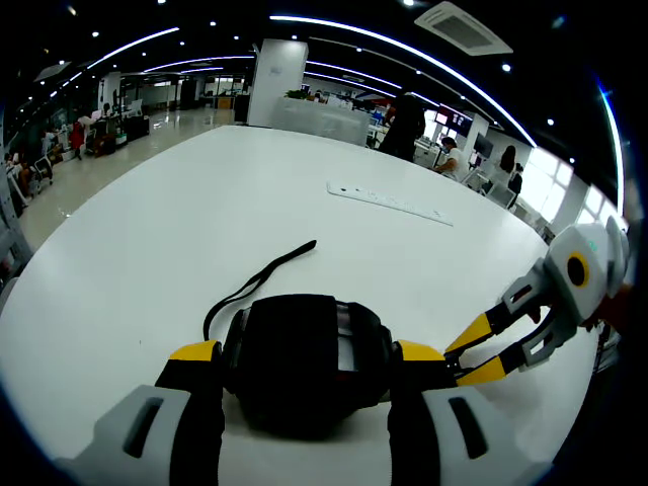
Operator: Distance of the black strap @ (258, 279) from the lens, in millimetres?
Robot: Its depth is about 199 mm.
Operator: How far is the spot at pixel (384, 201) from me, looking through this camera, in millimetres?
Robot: The spot at pixel (384, 201) sits about 421 mm away.
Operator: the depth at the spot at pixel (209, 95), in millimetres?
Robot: 4564 mm from the camera.
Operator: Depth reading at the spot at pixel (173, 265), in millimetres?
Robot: It's 186 mm away.
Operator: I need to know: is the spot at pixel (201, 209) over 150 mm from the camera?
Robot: yes
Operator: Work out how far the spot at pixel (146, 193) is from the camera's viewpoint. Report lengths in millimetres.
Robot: Approximately 272 mm.
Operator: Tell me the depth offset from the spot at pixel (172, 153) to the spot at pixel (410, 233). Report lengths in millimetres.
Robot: My estimate is -90 mm.
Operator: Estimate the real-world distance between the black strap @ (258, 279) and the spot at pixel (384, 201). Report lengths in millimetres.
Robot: They're about 323 mm apart.
